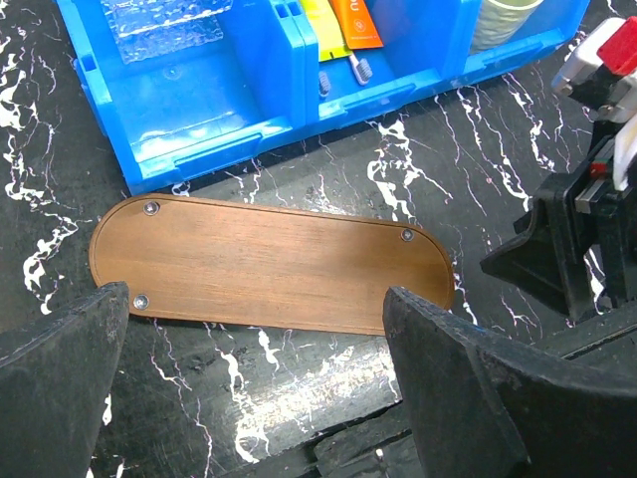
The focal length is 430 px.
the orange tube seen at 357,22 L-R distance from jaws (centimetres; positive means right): 10.0
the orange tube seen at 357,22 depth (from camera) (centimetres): 43.3
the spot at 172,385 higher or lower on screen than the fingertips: lower
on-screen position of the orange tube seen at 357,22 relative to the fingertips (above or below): above
